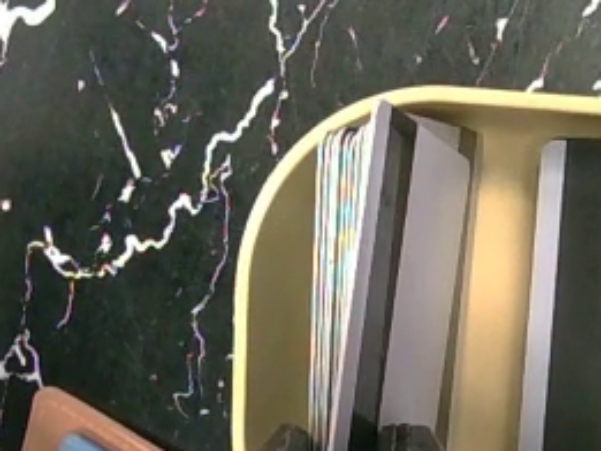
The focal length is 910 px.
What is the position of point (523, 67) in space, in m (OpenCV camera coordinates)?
(0.046, -0.032, 0.185)

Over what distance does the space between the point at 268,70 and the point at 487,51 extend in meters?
0.050

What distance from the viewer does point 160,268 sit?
0.744 ft

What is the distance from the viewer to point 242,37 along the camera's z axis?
212 mm

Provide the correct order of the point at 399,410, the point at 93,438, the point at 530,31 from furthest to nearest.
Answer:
the point at 93,438
the point at 530,31
the point at 399,410

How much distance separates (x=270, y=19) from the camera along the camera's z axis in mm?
209

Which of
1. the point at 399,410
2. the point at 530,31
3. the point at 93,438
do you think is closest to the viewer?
the point at 399,410

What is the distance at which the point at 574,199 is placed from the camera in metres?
0.161

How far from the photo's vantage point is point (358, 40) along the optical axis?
0.200 metres

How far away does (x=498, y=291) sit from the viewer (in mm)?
182

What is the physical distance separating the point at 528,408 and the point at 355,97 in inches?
3.02

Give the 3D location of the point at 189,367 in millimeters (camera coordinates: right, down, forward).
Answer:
(-27, 35, 226)

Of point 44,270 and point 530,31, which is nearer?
point 530,31

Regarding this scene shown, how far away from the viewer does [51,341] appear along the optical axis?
24.3 centimetres

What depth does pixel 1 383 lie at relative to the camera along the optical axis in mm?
252

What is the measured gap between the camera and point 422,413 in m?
0.154

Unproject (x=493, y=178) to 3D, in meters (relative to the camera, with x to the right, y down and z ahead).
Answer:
(0.039, -0.009, 0.182)

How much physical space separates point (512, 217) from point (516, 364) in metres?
0.030

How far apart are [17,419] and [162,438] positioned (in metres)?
0.046

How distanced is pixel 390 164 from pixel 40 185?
0.432 feet

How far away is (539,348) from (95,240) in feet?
0.387

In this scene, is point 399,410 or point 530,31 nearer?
point 399,410
